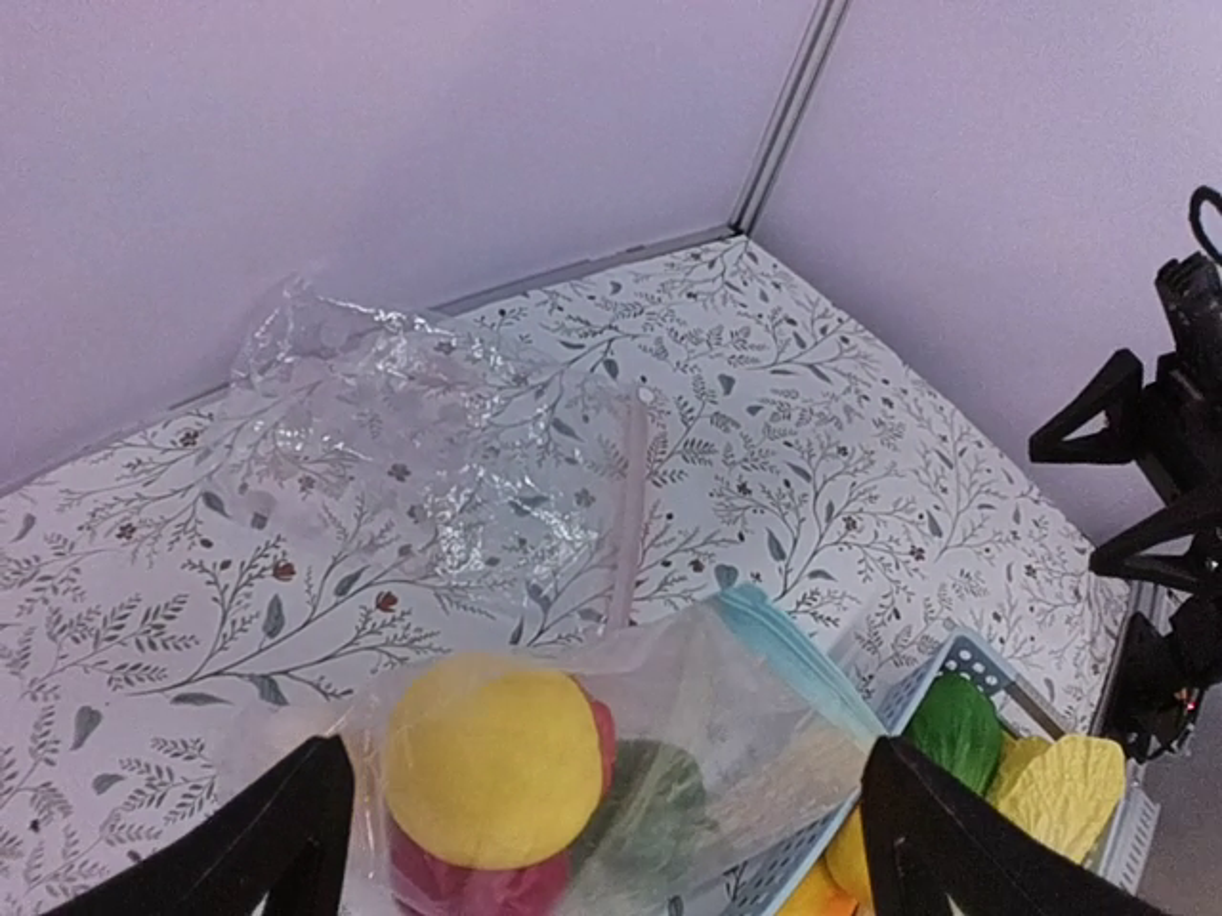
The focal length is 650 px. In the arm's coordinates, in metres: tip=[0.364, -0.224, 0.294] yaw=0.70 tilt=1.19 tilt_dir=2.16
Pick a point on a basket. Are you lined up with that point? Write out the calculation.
Basket: pixel (774, 873)
Where the gripper would land if lowered vertically: (473, 880)
Gap right in the image: about 0.153 m
Gap up in the image: about 0.000 m
Image right, in the arm's axes = (cos(yaw), sin(yaw)) = (cos(0.70), sin(0.70)) = (0.765, 0.644)
Image up, in the arm's axes = (-sin(yaw), cos(yaw)) = (-0.644, 0.765)
Move = gap right * image right + gap up * image up = 0.153 * (0.765, 0.644) + 0.000 * (-0.644, 0.765) = (0.117, 0.099) m
New position = tip + move = (0.364, -0.224) + (0.117, 0.099) = (0.481, -0.125) m
Distance to move = sqrt(0.117^2 + 0.099^2) = 0.153 m
Lined up (within 0.02 m)? 0.153 >= 0.02, so no
